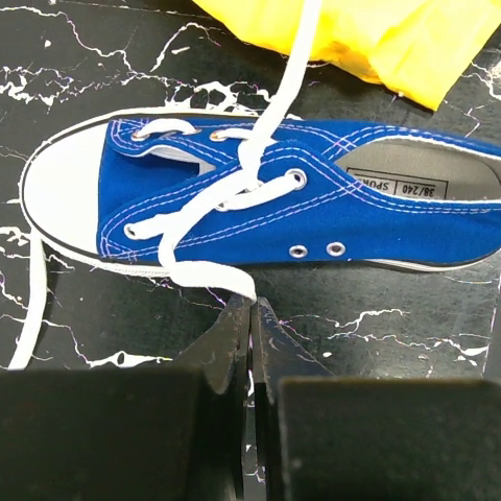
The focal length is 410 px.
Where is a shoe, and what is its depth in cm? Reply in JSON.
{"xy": [189, 195], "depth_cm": 18.0}
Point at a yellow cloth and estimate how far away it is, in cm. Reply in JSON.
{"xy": [409, 46], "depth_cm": 20.7}
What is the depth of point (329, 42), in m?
0.197
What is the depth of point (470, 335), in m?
0.214
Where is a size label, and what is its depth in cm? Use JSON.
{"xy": [411, 187], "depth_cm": 20.3}
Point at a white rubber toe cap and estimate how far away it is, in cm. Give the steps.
Pixel: (60, 190)
Endpoints: (57, 241), (66, 136)
Size in the image = √((66 - 57)² + (241 - 136)²) = 105 px
Physical size ≈ 5.5 cm
Depth = focal length × physical size / size in the image = 410 × 5.5 / 105 = 21.5 cm
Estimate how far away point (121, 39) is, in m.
0.249
